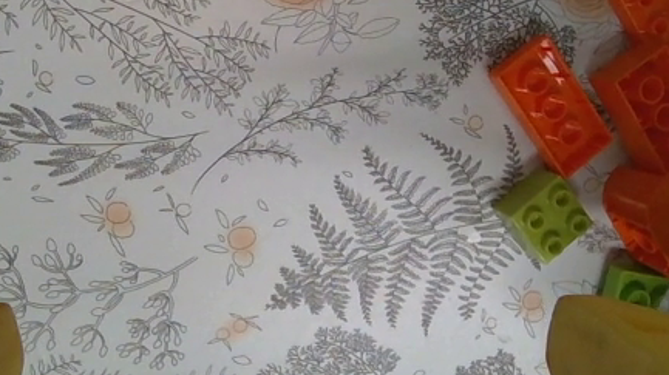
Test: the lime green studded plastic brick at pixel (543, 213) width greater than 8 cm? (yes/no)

no

